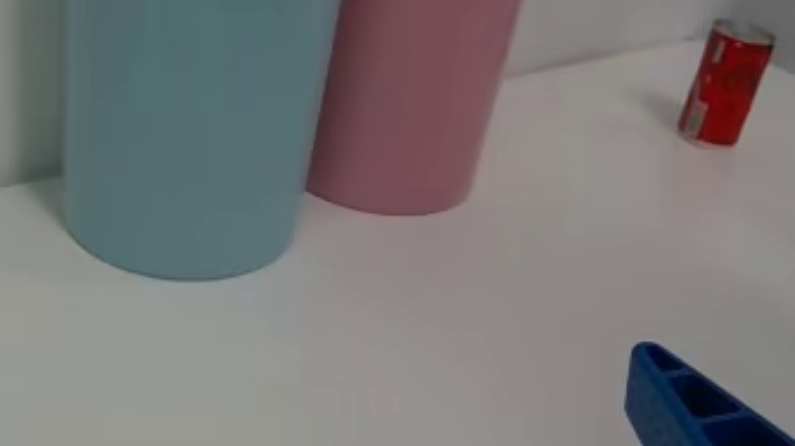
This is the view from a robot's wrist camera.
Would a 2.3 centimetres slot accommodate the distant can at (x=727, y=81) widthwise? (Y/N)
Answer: N
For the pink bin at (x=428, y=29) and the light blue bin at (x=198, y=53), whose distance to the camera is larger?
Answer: Looks like the pink bin.
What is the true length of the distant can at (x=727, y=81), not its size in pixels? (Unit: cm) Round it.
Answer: 11 centimetres end to end.
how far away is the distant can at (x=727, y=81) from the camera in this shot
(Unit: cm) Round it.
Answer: I'd estimate 79 centimetres.
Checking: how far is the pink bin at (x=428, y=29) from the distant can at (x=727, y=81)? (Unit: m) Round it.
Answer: I get 0.36 metres.
